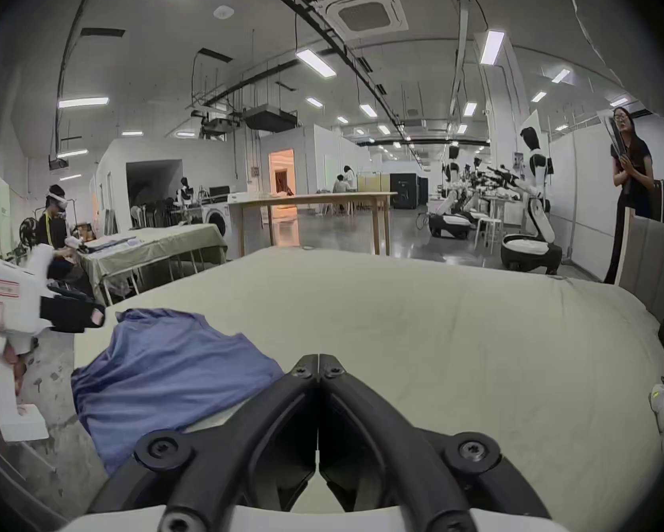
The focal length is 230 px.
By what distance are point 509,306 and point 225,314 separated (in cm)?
81.7

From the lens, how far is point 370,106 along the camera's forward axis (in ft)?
19.127

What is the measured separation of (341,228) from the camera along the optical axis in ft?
15.898

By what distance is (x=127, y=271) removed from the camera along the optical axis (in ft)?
3.735

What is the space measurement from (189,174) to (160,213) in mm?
1533

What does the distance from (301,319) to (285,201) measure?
5.638ft

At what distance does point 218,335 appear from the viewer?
47.2cm

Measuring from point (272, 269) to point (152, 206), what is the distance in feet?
21.525

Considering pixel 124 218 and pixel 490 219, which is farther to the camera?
pixel 124 218

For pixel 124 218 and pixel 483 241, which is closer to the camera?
pixel 483 241

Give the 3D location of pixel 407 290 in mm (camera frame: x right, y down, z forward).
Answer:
(237, 77, 687)

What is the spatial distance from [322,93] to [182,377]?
8.485 metres

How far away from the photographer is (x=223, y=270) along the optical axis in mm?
965

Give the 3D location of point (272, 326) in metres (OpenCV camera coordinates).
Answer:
(-0.142, 0.146, 0.522)

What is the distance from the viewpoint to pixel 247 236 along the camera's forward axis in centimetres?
268.0

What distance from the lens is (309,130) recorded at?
6.342 metres

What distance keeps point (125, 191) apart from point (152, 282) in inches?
186.05

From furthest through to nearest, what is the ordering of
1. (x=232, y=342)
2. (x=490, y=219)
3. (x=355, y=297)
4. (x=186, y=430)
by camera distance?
(x=490, y=219)
(x=355, y=297)
(x=232, y=342)
(x=186, y=430)

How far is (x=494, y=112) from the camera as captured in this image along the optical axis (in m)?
3.629

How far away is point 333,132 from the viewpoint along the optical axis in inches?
275.79

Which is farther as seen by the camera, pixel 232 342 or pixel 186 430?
pixel 232 342

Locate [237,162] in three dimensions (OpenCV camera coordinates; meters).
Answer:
(-3.315, -3.675, 7.008)

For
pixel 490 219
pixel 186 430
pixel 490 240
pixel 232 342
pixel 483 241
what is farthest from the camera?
pixel 483 241
